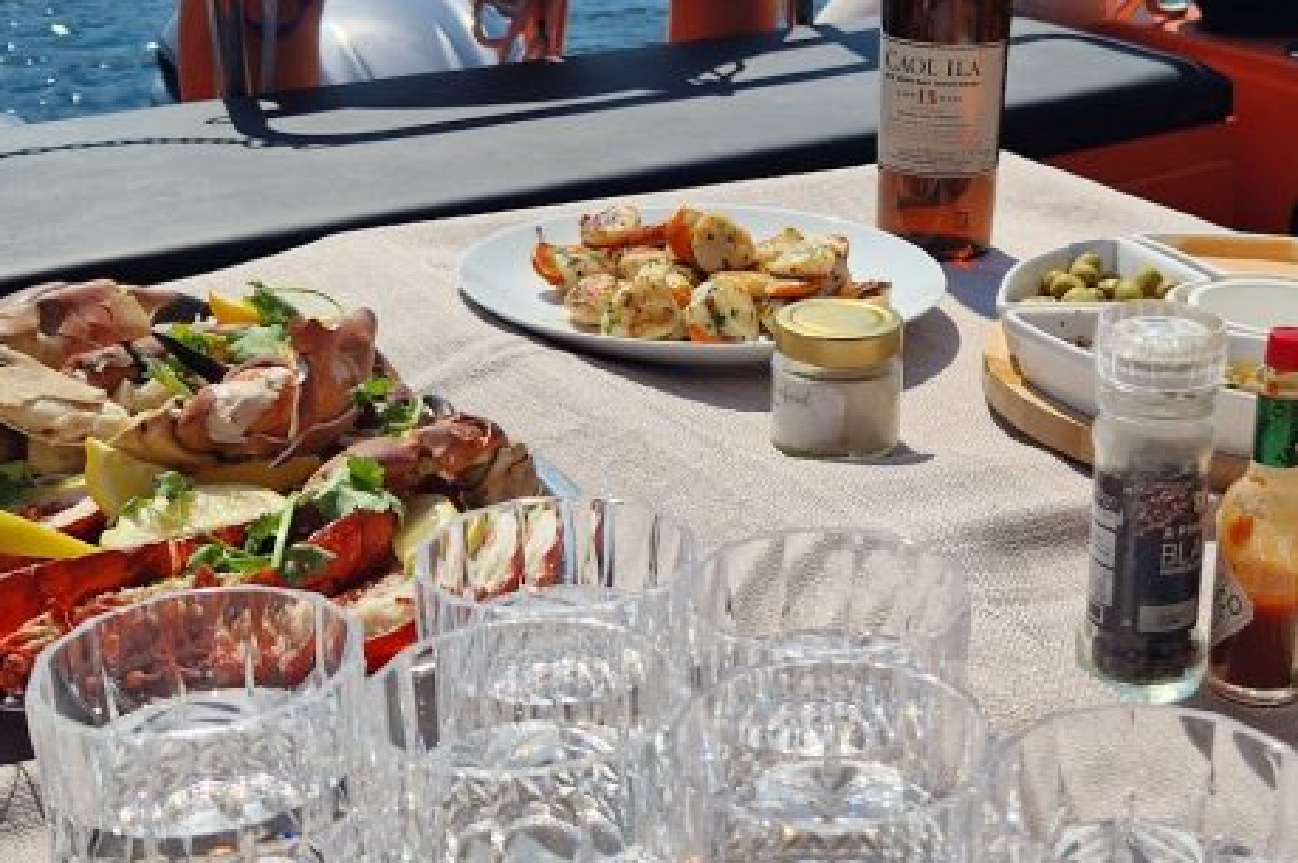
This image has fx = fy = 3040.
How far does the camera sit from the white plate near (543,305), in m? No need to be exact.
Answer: 1.80 m
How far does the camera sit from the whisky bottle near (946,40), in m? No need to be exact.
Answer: 1.86 m
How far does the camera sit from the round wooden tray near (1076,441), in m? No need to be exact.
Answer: 1.63 m
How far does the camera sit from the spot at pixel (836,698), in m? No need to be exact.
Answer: 1.23 m
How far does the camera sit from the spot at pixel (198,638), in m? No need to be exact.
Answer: 1.26 m
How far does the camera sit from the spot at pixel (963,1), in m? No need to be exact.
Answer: 1.85 m
